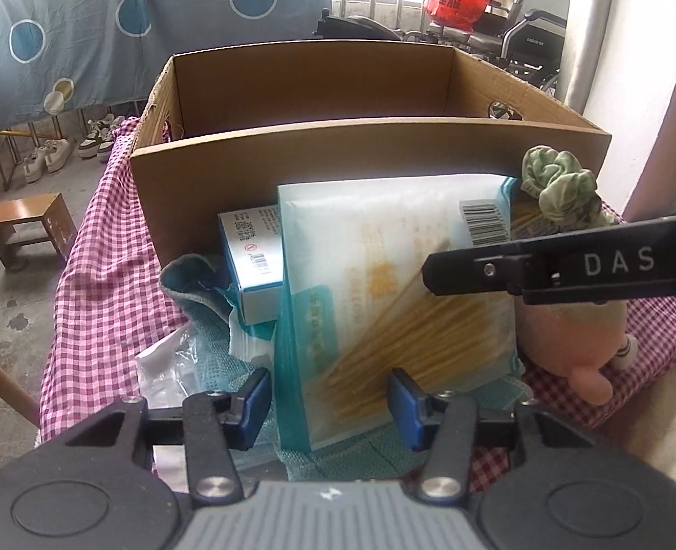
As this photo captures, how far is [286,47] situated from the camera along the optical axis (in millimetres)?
396

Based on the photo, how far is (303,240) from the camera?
0.130 meters

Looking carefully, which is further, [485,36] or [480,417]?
[485,36]

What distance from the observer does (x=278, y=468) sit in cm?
17.3

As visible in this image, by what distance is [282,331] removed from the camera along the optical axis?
130mm

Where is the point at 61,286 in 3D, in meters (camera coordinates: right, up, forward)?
(-0.214, -0.008, 0.239)

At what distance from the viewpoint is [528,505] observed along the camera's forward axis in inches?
1.91

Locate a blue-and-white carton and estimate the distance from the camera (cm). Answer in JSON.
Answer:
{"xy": [252, 271], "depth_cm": 16.5}

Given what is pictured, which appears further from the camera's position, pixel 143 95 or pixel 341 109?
pixel 143 95

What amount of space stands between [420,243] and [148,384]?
0.177 meters

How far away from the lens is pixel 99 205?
294mm

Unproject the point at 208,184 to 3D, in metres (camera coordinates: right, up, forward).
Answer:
(-0.072, 0.050, 0.199)

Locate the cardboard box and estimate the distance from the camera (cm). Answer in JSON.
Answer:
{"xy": [377, 153], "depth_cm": 21.7}

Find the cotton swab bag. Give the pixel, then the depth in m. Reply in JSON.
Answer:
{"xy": [393, 291], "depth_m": 0.146}

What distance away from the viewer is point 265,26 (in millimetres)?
1490

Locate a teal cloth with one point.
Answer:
(362, 455)

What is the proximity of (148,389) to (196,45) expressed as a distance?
1.781 m

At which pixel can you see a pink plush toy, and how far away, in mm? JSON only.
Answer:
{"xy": [577, 342], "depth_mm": 191}

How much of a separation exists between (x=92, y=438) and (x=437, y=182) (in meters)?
0.162

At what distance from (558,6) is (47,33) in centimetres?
227.3

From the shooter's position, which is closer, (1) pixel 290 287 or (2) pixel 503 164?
(1) pixel 290 287

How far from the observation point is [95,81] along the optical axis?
4.496ft
